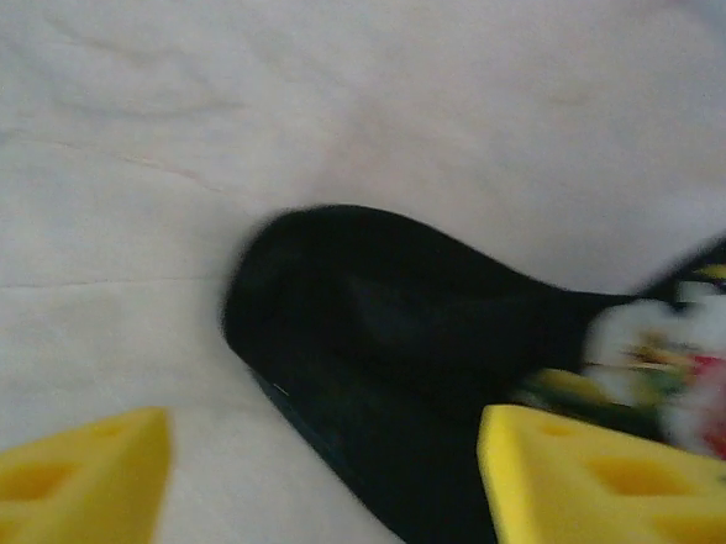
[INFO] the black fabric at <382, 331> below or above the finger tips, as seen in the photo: Above.
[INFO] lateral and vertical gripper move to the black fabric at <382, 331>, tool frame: Right by 0.021 meters, down by 0.034 meters.
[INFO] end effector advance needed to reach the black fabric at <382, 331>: 0.080 meters.
